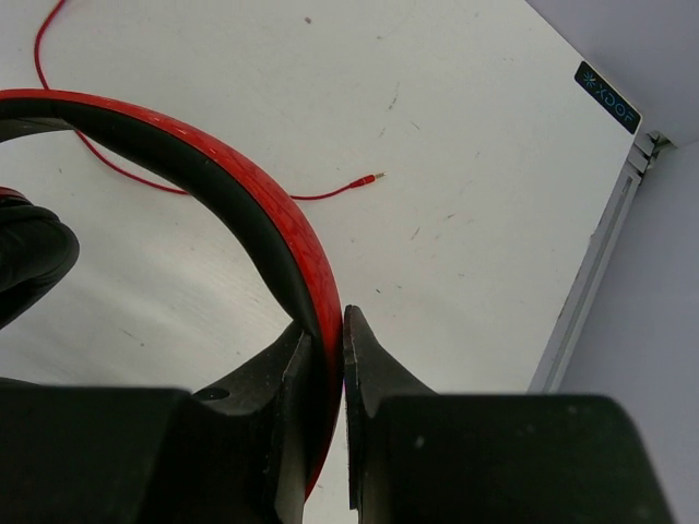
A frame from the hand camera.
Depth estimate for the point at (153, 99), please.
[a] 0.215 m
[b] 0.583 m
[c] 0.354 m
c

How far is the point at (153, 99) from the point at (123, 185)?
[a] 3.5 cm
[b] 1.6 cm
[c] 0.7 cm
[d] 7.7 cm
d

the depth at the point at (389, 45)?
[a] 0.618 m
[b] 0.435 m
b

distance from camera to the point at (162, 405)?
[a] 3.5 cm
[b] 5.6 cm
a

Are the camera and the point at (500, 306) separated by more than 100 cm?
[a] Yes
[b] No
b

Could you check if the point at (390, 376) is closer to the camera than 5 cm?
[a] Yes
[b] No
b

